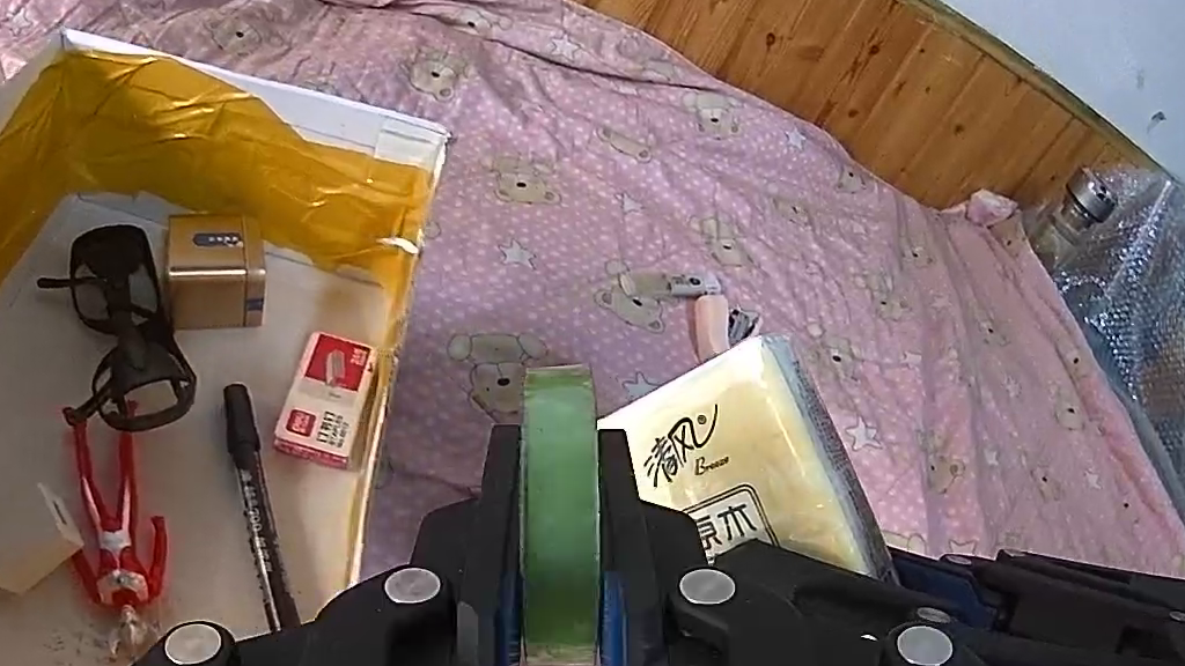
The green tape roll is roughly 1 centimetre across.
Comparing how far the bed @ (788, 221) and the green tape roll are from the camera, the farther is the bed.
